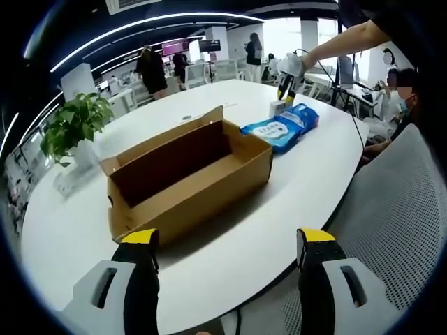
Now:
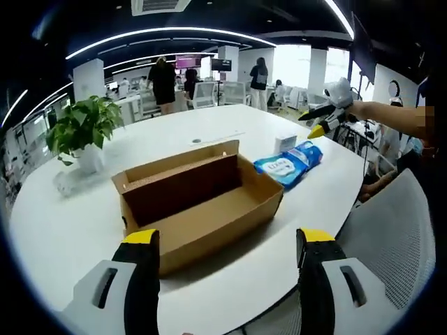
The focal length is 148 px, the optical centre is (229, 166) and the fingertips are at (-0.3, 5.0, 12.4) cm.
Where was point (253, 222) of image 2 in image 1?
[244, 185]
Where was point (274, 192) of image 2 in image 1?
[261, 151]
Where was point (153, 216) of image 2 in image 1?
[143, 195]
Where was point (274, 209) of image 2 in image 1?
[267, 172]
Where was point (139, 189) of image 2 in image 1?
[125, 167]
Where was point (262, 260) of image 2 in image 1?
[258, 229]
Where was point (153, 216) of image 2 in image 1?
[143, 194]
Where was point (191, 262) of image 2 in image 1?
[183, 233]
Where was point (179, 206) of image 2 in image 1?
[168, 181]
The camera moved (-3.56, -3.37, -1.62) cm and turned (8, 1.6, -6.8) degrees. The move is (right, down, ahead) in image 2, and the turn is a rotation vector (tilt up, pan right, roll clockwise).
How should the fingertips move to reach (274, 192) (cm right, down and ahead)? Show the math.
Same point in image 1: (261, 151)
Lens distortion: too large to triangulate
Estimated depth ≈ 29.2 cm
Right of the camera ≈ 9.3 cm
Down from the camera ≈ 5.5 cm
From the fingertips = (right, down, depth) − fingertips = (9.3, 5.5, 29.2) − (-0.3, 5.0, 12.4) = (9.6, 0.5, 16.8) cm
Is that point where the fingertips would close? no
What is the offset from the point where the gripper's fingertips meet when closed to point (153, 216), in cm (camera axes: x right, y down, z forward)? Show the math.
Same point in image 1: (143, 195)
Lens distortion: too large to triangulate
Estimated depth ≈ 28.8 cm
Right of the camera ≈ -17.1 cm
Down from the camera ≈ 11.4 cm
From the fingertips = (right, down, depth) − fingertips = (-17.1, 11.4, 28.8) − (-0.3, 5.0, 12.4) = (-16.8, 6.4, 16.4) cm
Is that point where the fingertips would close? no
